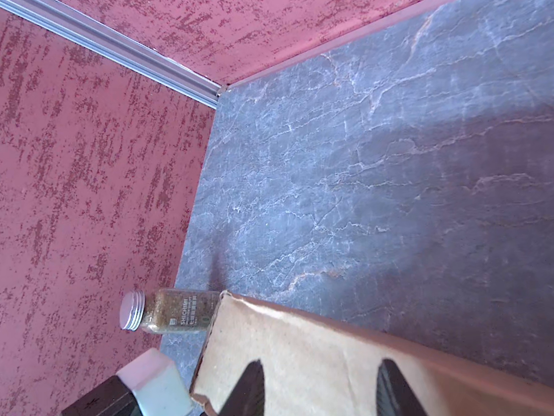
<question>To move the spice jar toward the frame edge it is already nearest, should the wrist yaw right or left?</question>
<answer>Right.</answer>
<question>Which side edge of the frame is the silver metal lid farthest from: left or right?</question>
<answer>Right.</answer>
